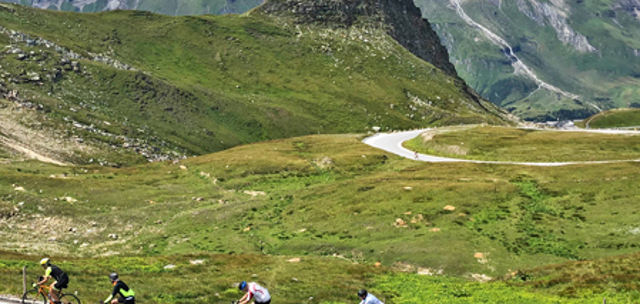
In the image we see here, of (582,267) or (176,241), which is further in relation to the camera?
(176,241)

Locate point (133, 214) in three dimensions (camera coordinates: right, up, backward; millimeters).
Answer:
(-22342, -7497, -79038)

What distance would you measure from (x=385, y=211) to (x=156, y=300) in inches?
1479

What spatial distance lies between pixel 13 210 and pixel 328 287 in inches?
1688

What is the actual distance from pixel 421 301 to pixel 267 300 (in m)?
13.0

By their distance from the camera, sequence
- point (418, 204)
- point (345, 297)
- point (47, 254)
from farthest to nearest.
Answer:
point (418, 204)
point (47, 254)
point (345, 297)

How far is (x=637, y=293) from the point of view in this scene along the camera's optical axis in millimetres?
41234

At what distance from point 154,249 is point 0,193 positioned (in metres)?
23.0

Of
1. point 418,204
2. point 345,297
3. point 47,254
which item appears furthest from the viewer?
point 418,204

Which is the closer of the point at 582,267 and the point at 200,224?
the point at 582,267

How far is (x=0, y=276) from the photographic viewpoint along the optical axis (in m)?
42.3

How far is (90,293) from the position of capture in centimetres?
3971

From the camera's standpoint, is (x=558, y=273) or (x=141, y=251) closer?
(x=558, y=273)

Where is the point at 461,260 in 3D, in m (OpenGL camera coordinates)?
(11.90, -9.15, -57.54)

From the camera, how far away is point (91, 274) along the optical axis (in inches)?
1856

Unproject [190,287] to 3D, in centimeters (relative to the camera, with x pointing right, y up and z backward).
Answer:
(-873, -908, -4480)

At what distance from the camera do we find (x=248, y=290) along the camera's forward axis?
112 feet

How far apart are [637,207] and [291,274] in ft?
125

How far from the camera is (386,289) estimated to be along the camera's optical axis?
47.5 metres

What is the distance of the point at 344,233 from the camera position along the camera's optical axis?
69.4 meters

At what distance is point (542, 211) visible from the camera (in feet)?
234

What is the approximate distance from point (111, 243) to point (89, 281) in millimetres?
25113

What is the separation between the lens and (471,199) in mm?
74925
